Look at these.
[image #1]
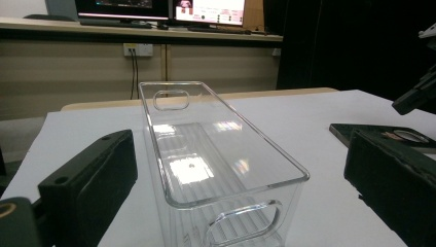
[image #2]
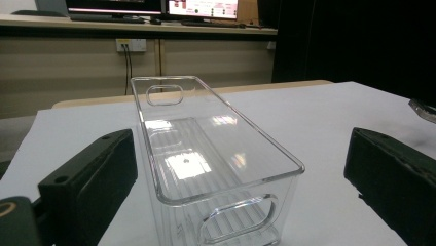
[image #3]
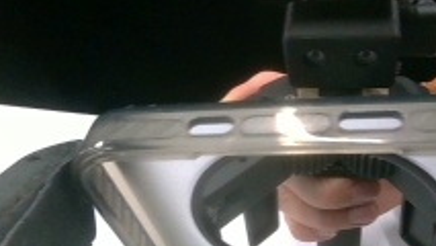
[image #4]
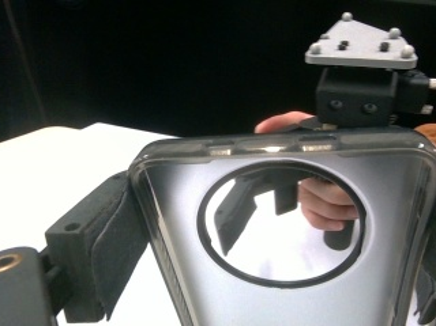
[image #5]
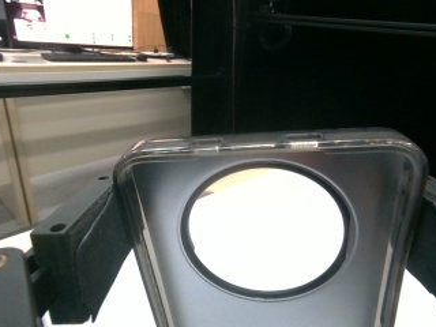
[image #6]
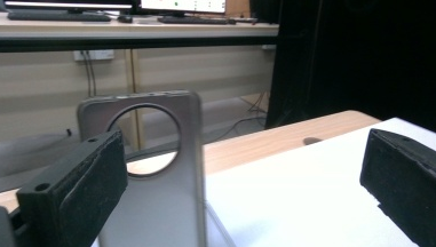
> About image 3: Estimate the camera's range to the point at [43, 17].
approx. 48.8 inches
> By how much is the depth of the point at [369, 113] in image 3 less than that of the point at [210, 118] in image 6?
76.7 inches
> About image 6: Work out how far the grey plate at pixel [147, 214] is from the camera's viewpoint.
approx. 7.2 inches
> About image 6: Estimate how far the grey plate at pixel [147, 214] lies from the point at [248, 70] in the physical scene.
approx. 66.4 inches
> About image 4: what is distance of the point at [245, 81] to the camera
approx. 45.5 inches
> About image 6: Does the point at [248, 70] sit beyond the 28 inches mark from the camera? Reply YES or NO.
YES
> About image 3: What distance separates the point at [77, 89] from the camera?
approx. 51.1 inches
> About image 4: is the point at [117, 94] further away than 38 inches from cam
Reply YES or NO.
YES
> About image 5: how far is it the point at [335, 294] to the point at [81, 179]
approx. 70.3 inches
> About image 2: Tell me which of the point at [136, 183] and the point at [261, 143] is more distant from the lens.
the point at [136, 183]
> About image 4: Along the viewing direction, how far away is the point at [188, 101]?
approx. 49.8 inches
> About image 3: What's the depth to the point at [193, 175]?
approx. 3.2 inches
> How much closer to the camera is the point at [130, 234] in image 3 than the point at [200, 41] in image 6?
37.7 inches
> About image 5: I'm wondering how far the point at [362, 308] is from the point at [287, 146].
approx. 2.2 inches
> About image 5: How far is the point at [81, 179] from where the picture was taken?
approx. 66.2 inches
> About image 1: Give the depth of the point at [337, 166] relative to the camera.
approx. 11.8 inches
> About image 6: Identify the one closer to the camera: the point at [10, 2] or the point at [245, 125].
the point at [10, 2]
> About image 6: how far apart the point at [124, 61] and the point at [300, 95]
approx. 40.9 inches
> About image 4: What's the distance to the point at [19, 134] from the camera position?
approx. 52.5 inches
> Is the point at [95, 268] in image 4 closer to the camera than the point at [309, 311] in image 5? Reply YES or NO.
YES
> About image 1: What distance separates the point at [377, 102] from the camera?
approx. 23.0 inches
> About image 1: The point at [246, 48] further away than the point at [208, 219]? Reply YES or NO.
YES
